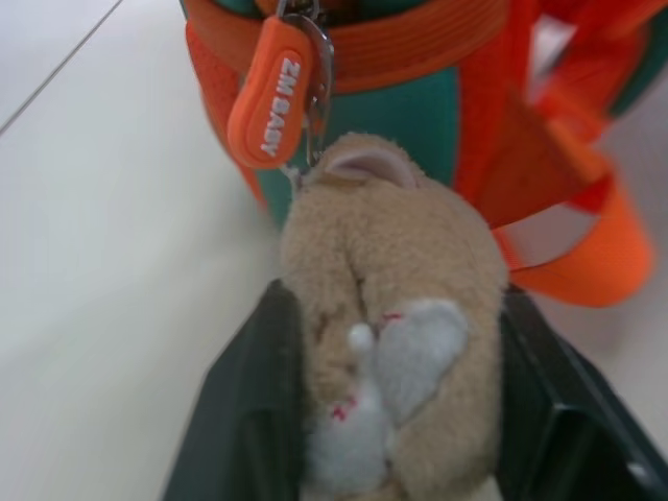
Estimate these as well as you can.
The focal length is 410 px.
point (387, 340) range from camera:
0.07 meters
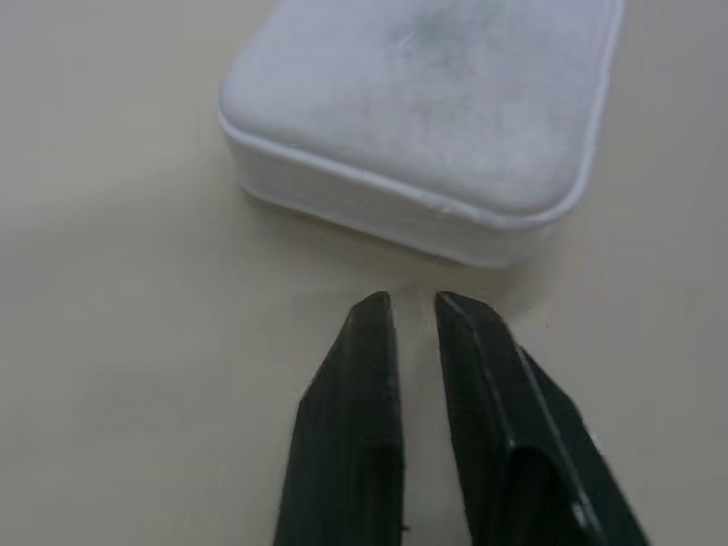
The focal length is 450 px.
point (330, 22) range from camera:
0.10 meters
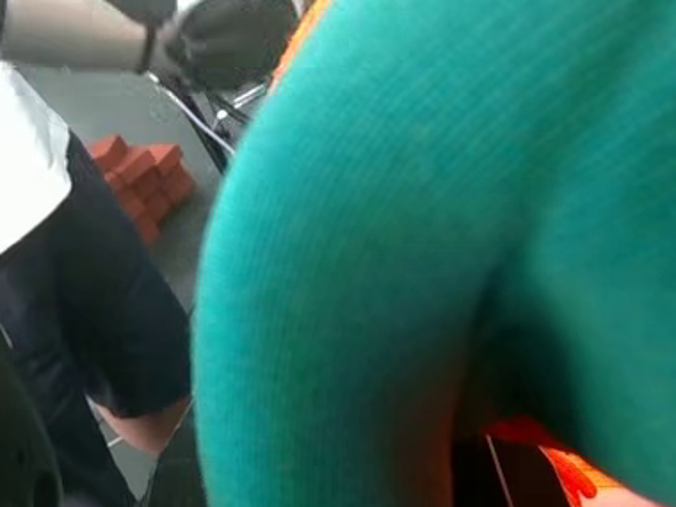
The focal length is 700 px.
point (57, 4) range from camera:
0.30 meters
